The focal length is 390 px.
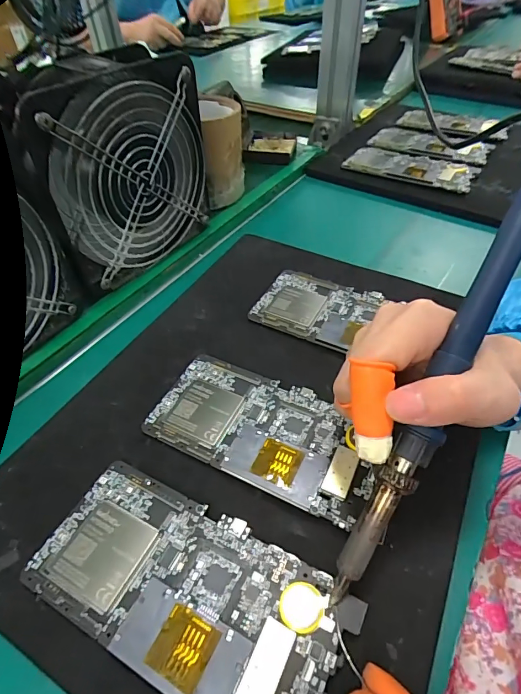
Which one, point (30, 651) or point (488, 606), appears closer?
point (30, 651)

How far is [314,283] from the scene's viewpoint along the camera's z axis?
0.343 m

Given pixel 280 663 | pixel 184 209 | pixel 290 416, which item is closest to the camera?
pixel 280 663

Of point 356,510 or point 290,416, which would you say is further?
point 290,416

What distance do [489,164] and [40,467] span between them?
1.891 feet

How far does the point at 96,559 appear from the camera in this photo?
19.6 cm

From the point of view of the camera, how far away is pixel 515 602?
0.959 feet

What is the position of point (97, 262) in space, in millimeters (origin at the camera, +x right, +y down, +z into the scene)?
(-131, -68, 314)

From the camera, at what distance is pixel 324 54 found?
0.809m

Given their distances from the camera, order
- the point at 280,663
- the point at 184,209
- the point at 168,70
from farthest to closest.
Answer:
1. the point at 184,209
2. the point at 168,70
3. the point at 280,663

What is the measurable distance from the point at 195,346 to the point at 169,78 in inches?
8.09

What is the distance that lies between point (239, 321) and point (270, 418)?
3.93 inches

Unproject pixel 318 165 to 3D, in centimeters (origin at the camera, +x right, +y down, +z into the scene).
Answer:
(7.6, -23.8, 51.3)

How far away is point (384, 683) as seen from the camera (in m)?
0.150

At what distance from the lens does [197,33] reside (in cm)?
112.0

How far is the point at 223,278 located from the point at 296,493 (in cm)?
21.2

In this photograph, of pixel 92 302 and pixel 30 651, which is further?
pixel 92 302

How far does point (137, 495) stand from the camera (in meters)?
0.221

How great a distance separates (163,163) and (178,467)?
0.237 m

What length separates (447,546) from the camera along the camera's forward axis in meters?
0.206

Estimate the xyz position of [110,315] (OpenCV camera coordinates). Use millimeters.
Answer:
(-127, -27, 331)

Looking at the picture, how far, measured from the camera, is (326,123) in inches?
21.73

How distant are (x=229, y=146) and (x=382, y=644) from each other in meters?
0.411
